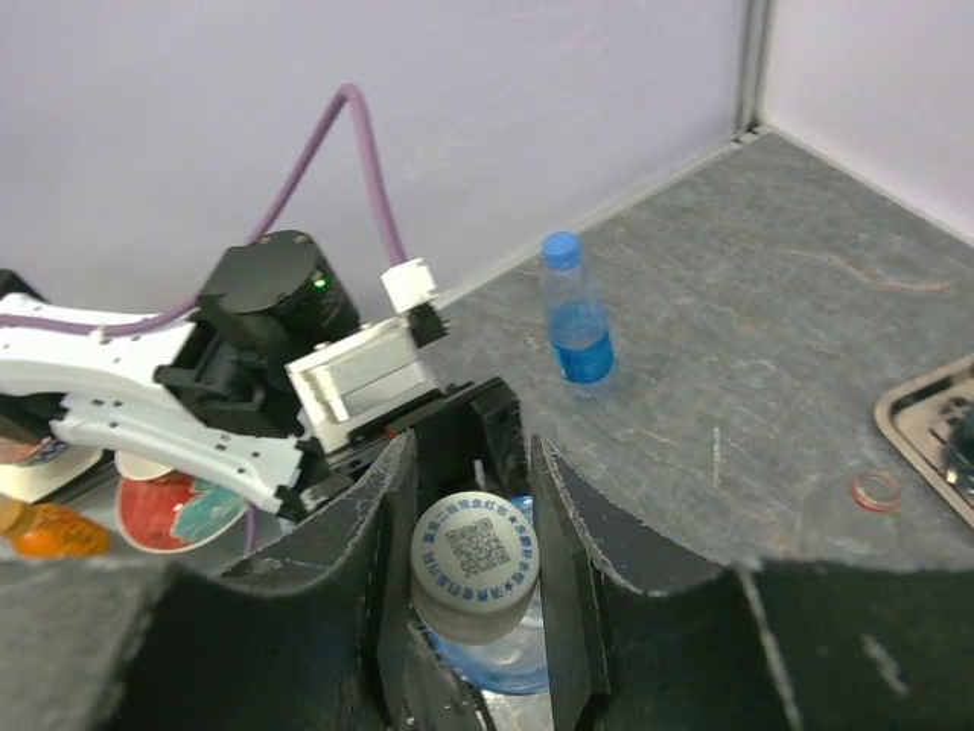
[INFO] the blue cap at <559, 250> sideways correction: Right 7 cm.
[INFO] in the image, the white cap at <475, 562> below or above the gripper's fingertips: Below.
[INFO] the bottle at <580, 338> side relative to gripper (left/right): Right.
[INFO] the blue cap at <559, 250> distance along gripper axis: 33 cm.
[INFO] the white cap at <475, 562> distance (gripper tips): 4 cm.
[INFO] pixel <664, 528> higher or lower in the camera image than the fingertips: Lower.
